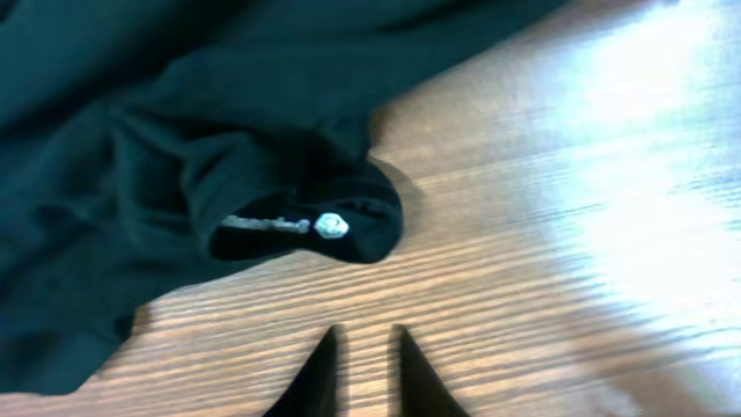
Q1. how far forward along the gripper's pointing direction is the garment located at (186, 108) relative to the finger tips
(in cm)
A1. 15.2cm or so.

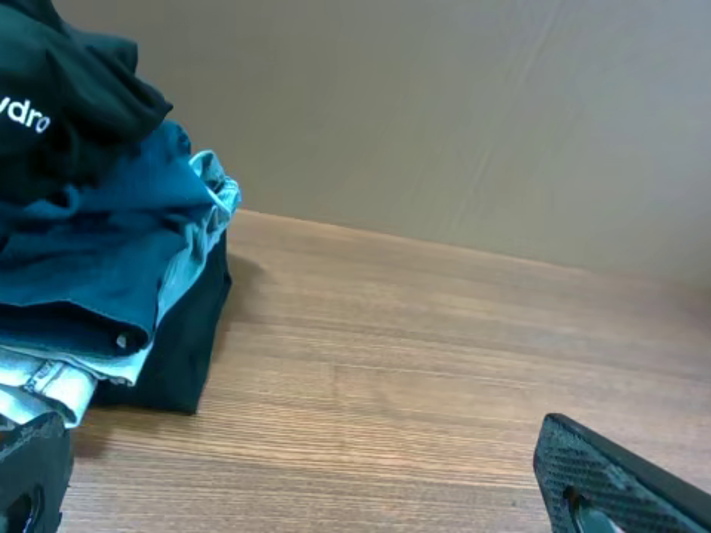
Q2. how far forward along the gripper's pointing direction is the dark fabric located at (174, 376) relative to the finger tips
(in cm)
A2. 18.2cm or so.

